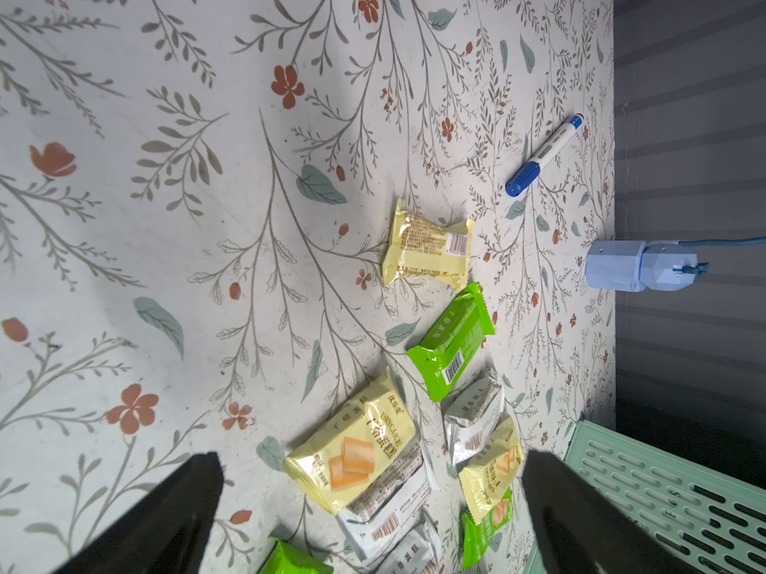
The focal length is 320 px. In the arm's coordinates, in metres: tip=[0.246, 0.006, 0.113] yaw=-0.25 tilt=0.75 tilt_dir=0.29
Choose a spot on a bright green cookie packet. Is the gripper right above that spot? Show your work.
Bright green cookie packet: at (283, 551)
Where the gripper would land: (251, 370)
Error right in the picture ≈ 0.011 m
Error up in the picture ≈ -0.098 m
Picture right, in the arm's axes = (cos(yaw), sin(yaw)) = (cos(-0.25), sin(-0.25)) = (0.969, -0.247)
Picture up, in the arm's axes = (-sin(yaw), cos(yaw)) = (0.247, 0.969)
Move = error right × picture right + error up × picture up = 0.011 × (0.969, -0.247) + (-0.098) × (0.247, 0.969) = (-0.014, -0.098) m
New position = tip + move = (0.246, 0.006) + (-0.014, -0.098) = (0.232, -0.092) m
Distance to move = √((-0.014)² + (-0.098)²) = 0.099 m
Lined up (within 0.02 m)? 0.099 ≥ 0.02, so no
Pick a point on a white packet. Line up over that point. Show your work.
White packet: at (468, 425)
Where the gripper would land: (251, 370)
Error right in the picture ≈ 0.159 m
Error up in the picture ≈ -0.071 m
Picture right, in the arm's axes = (cos(yaw), sin(yaw)) = (cos(-0.25), sin(-0.25)) = (0.969, -0.247)
Picture up, in the arm's axes = (-sin(yaw), cos(yaw)) = (0.247, 0.969)
Move = error right × picture right + error up × picture up = 0.159 × (0.969, -0.247) + (-0.071) × (0.247, 0.969) = (0.137, -0.108) m
New position = tip + move = (0.246, 0.006) + (0.137, -0.108) = (0.383, -0.102) m
Distance to move = √(0.137² + (-0.108)²) = 0.174 m
Lined up before the move (within 0.02 m)? 0.174 ≥ 0.02, so no
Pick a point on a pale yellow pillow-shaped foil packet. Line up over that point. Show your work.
Pale yellow pillow-shaped foil packet: at (356, 443)
Where the gripper would land: (251, 370)
Error right in the picture ≈ 0.056 m
Error up in the picture ≈ -0.051 m
Picture right, in the arm's axes = (cos(yaw), sin(yaw)) = (cos(-0.25), sin(-0.25)) = (0.969, -0.247)
Picture up, in the arm's axes = (-sin(yaw), cos(yaw)) = (0.247, 0.969)
Move = error right × picture right + error up × picture up = 0.056 × (0.969, -0.247) + (-0.051) × (0.247, 0.969) = (0.042, -0.063) m
New position = tip + move = (0.246, 0.006) + (0.042, -0.063) = (0.288, -0.057) m
Distance to move = √(0.042² + (-0.063)²) = 0.076 m
Lined up before the move (within 0.02 m)? 0.076 ≥ 0.02, so no
